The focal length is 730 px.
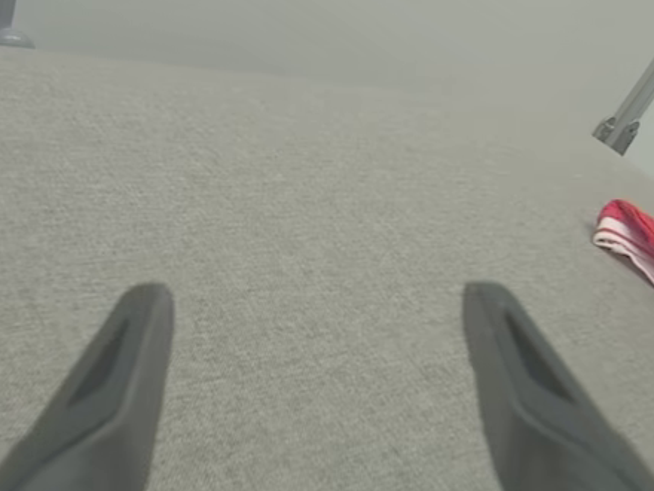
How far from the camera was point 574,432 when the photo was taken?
7.5cm

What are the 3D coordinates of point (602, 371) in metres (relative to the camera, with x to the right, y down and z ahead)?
(0.105, 0.048, 0.285)

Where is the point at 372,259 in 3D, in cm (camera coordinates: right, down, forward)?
(1.7, 0.5, 28.1)

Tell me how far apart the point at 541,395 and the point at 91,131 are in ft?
0.794

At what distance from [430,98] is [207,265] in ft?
0.978

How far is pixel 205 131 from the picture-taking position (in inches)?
12.62

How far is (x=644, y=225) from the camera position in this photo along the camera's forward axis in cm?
38.3

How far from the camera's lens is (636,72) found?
110.3 cm

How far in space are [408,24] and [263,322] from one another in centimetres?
64.2

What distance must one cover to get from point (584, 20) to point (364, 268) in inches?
32.25

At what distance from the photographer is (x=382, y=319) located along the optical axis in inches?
9.98

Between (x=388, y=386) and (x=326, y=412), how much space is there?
0.088 ft

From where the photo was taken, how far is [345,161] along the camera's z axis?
1.129 feet

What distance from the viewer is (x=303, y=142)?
0.345 metres

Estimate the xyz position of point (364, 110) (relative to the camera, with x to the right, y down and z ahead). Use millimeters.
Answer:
(21, -77, 417)

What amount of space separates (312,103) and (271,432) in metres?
0.239

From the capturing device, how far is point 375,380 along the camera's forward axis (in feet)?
0.746

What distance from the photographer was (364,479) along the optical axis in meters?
0.196
